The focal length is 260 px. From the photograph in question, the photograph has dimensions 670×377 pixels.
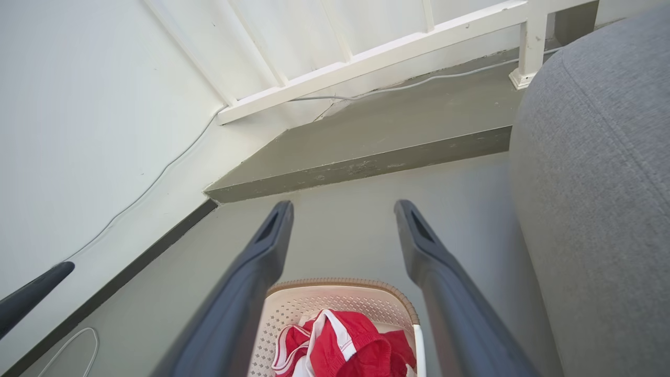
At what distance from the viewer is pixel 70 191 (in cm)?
67.6

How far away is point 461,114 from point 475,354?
2.123 feet

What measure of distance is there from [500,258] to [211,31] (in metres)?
0.878

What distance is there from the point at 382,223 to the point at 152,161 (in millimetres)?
703

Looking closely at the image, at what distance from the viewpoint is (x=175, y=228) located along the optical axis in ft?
2.896

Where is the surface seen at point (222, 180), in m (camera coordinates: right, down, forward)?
(-0.387, -0.026, 0.883)

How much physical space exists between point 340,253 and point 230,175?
20.60 inches

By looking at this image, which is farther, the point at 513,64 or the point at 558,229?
the point at 513,64

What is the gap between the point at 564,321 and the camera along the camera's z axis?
0.232 meters

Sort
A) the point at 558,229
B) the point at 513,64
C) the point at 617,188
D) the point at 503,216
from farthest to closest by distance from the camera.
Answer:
the point at 513,64 > the point at 503,216 > the point at 558,229 > the point at 617,188

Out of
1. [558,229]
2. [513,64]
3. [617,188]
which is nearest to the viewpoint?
[617,188]

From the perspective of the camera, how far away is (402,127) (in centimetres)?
66.3

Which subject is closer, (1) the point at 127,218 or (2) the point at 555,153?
(2) the point at 555,153

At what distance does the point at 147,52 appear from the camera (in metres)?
0.643

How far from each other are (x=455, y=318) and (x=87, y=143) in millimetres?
922

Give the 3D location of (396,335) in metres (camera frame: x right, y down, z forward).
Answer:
(0.090, 0.214, 0.366)

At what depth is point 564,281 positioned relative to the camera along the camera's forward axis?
8.82 inches

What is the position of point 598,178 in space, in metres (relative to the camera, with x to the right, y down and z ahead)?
(0.196, -0.007, 0.181)

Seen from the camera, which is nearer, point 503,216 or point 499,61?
point 503,216

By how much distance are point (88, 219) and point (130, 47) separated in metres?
0.507

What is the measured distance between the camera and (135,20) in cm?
60.3

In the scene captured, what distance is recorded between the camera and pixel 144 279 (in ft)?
2.724

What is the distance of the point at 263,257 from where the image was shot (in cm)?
8.0
